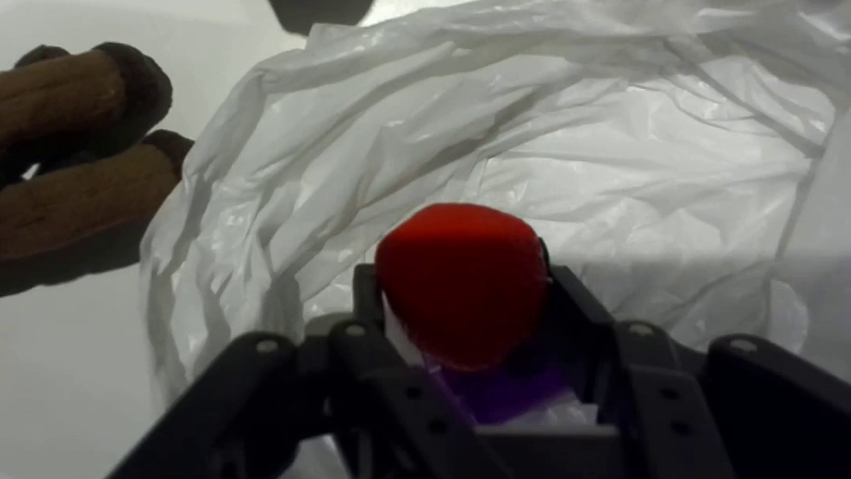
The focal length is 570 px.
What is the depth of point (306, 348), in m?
0.126
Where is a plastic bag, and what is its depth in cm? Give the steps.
Pixel: (616, 106)
Opposite edges: (184, 178), (818, 162)
Apparent size = sqrt((818 - 184)**2 + (178 - 162)**2) = 634 px
Physical size ~ 22.0 cm
Depth = focal length * physical size / apparent size = 570 * 22.0 / 634 = 19.8 cm
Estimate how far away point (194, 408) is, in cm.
9.8
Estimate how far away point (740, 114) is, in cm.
20.4
